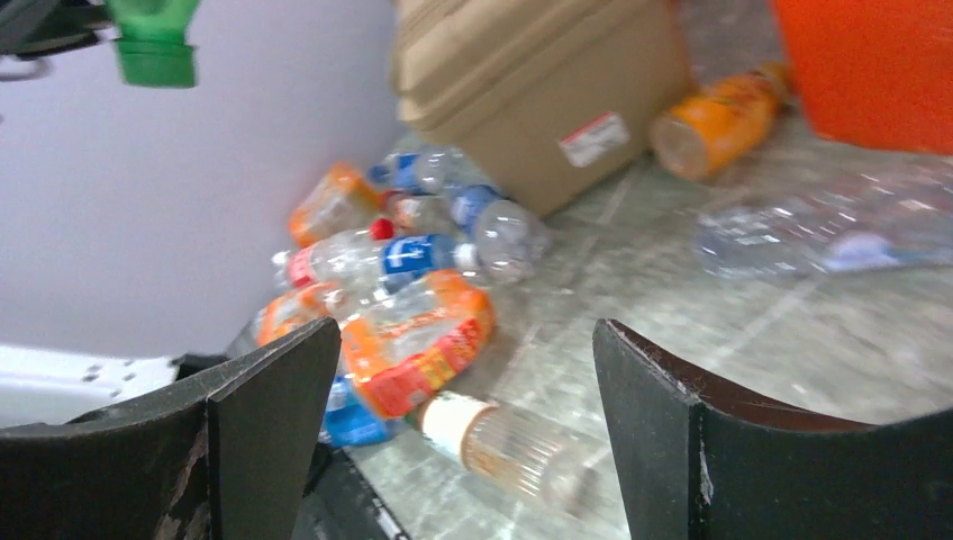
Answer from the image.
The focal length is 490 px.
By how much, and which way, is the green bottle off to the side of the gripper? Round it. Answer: left by 0.14 m
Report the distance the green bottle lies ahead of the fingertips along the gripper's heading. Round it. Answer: 0.13 m
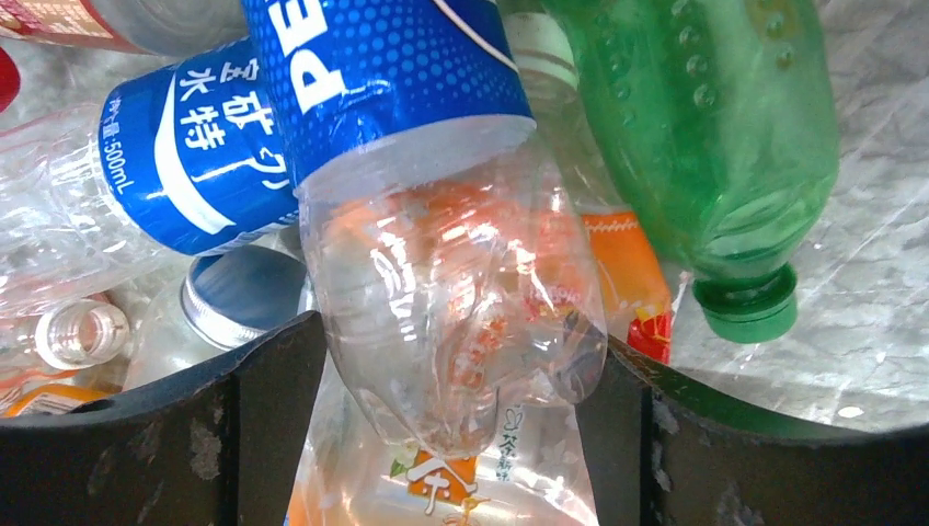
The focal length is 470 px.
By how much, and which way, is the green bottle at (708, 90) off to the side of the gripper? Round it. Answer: right by 0.07 m
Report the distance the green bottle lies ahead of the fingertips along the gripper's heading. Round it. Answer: 0.03 m
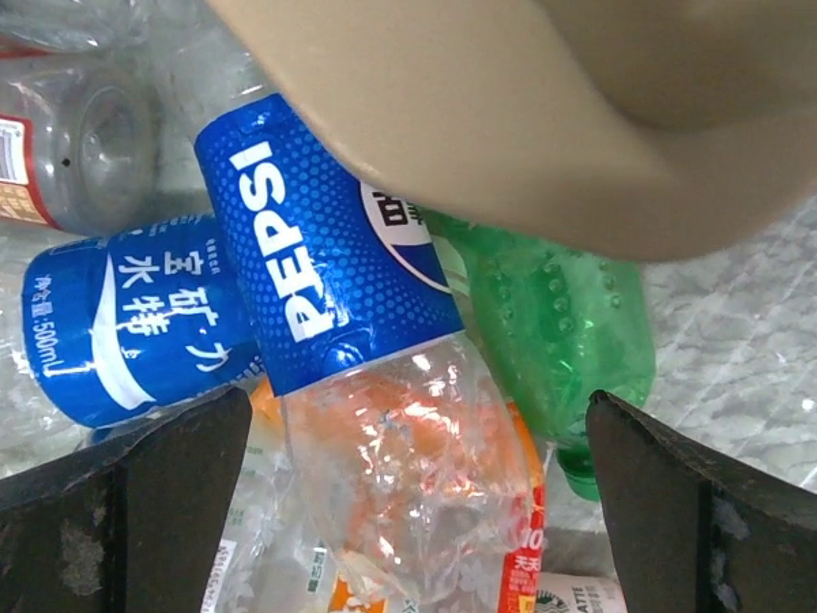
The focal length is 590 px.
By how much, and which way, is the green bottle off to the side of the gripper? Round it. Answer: right by 0.04 m
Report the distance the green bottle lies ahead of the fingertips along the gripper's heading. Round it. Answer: 0.05 m
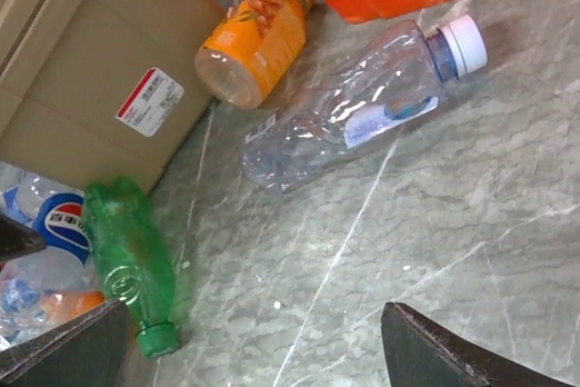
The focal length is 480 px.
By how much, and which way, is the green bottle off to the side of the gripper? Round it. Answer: left by 0.11 m
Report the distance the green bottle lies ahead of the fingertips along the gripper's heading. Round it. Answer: 0.17 m
